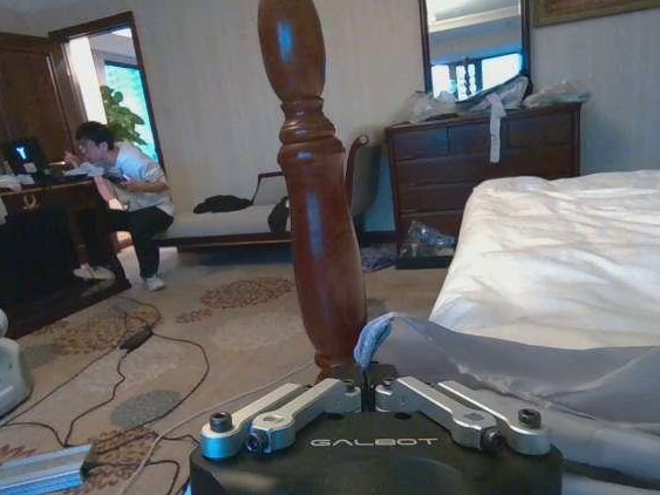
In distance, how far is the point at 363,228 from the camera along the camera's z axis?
3746 mm

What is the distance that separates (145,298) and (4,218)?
2.960 ft

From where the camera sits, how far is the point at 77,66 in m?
4.40

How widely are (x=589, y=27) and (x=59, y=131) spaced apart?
169.93 inches

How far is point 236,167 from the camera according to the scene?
4.01 metres

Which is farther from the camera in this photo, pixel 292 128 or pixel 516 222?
pixel 516 222

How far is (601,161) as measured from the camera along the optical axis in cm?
314.5

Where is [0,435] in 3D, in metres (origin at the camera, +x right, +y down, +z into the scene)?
(-1.145, 0.655, 1.578)

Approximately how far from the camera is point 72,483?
1.26 m

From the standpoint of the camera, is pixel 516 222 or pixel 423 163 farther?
pixel 423 163

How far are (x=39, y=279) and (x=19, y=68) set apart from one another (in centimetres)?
208.5

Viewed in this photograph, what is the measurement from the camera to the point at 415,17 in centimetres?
328.7

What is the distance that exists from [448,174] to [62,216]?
2.65m

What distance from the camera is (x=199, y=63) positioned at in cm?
388.1

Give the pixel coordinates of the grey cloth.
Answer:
(519, 371)

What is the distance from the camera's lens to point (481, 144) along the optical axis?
2.92 meters

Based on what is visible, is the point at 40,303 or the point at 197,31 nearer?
the point at 40,303

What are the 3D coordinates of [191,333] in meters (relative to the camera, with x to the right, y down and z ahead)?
(-0.690, 0.432, 2.296)
